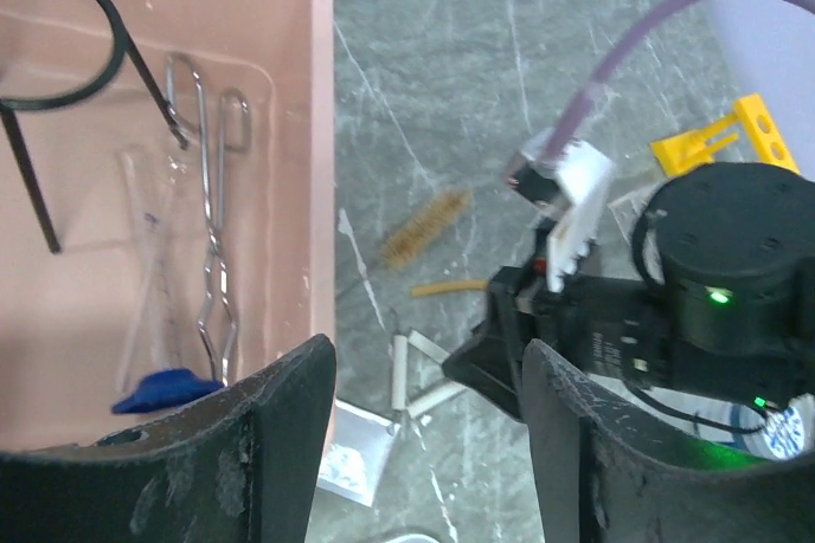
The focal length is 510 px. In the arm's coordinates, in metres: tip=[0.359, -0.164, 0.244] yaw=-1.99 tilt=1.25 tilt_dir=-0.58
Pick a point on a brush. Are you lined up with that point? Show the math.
Brush: pixel (441, 212)
Where the gripper would land, going straight down: (291, 408)
Gap right in the picture ~ 0.106 m
Gap up in the picture ~ 0.170 m
Picture right, in the arm's axes = (cos(yaw), sin(yaw)) = (cos(-1.99), sin(-1.99)) = (-0.407, -0.913)
Picture up, in the arm's axes = (-sin(yaw), cos(yaw)) = (0.913, -0.407)
Move = gap right * picture right + gap up * picture up = 0.106 * (-0.407, -0.913) + 0.170 * (0.913, -0.407) = (0.112, -0.166) m
Goal = tip + move = (0.359, -0.164) + (0.112, -0.166) = (0.471, -0.330) m
Distance to move = sqrt(0.112**2 + (-0.166)**2) = 0.200 m
Lined up (within 0.02 m)? 0.200 >= 0.02, so no
